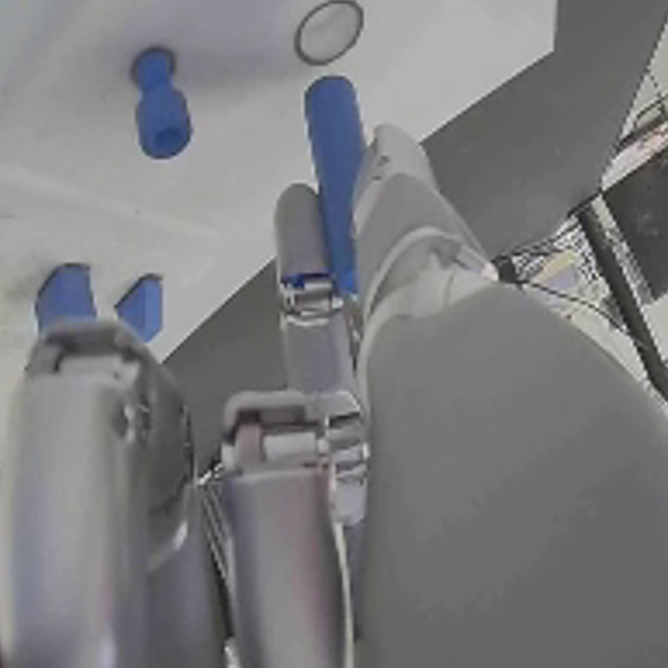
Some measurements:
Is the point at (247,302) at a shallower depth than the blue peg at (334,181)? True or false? false
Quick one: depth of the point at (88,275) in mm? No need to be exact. 171 millimeters
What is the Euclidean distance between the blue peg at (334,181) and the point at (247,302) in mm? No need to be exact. 181 millimeters
